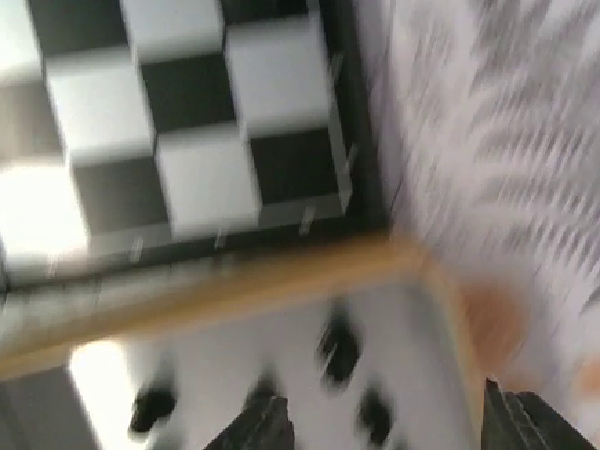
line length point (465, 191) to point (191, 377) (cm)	13.4
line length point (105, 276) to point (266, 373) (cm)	7.3
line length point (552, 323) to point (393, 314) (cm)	6.8
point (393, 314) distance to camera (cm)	23.9
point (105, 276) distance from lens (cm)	23.3
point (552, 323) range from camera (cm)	23.7
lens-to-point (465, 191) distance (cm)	23.0
